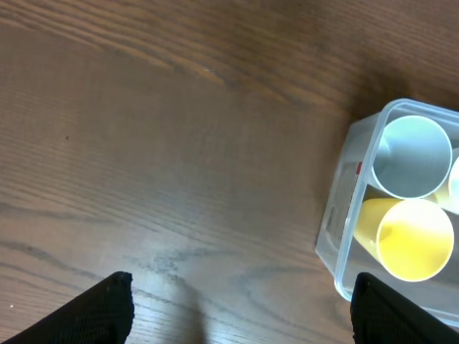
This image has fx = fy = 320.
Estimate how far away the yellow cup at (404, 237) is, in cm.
30.0
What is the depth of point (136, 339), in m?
0.369
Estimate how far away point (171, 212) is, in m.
0.361
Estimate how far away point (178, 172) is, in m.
0.359
